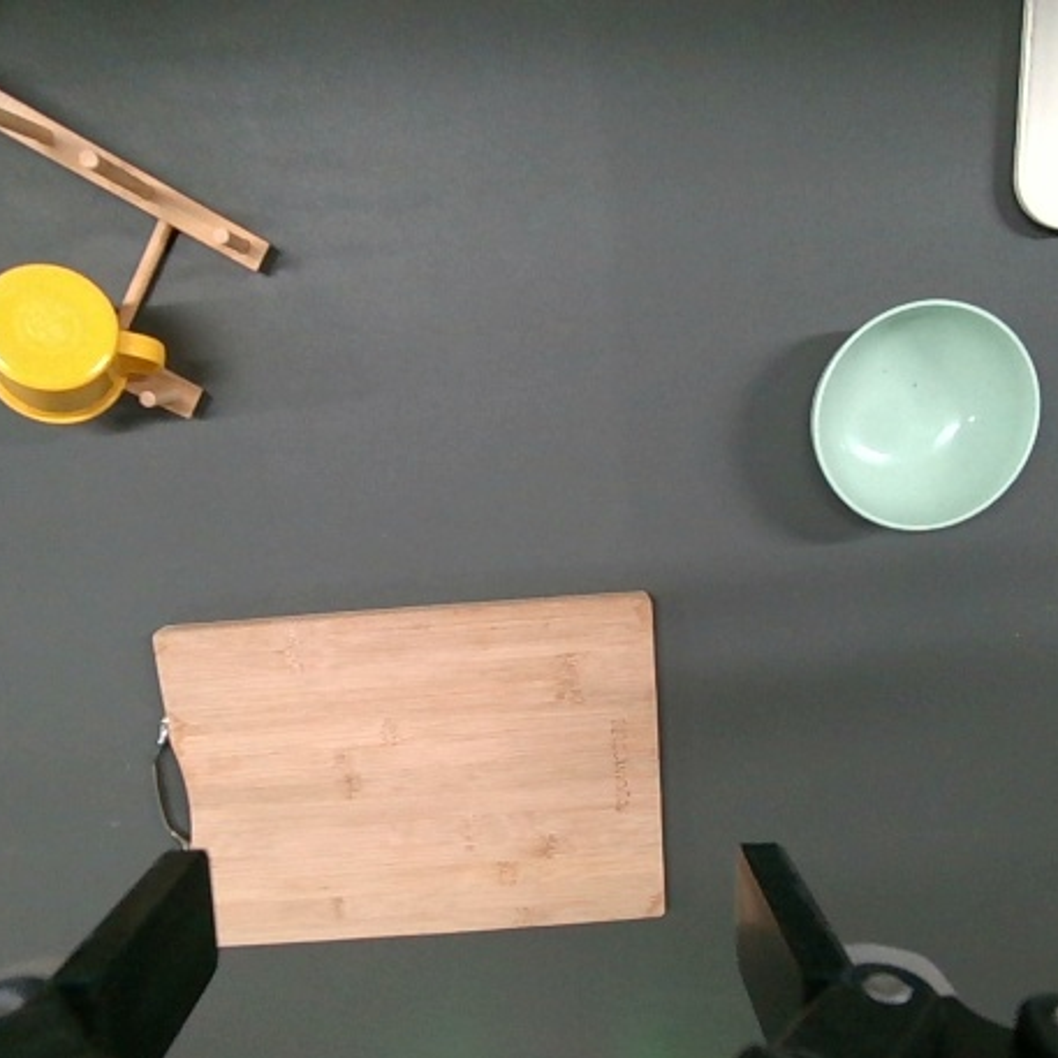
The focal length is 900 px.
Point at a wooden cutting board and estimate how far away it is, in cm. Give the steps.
Pixel: (431, 769)
Opposite edges: (186, 787), (657, 753)
Apparent size = sqrt((657 - 186)**2 + (787 - 753)**2) = 472 px
Real size ~ 32.4 cm
Depth = focal length * real size / apparent size = 900 * 32.4 / 472 = 61.8 cm
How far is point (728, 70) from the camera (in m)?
0.531
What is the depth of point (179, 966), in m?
0.136
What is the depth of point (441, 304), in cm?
55.9
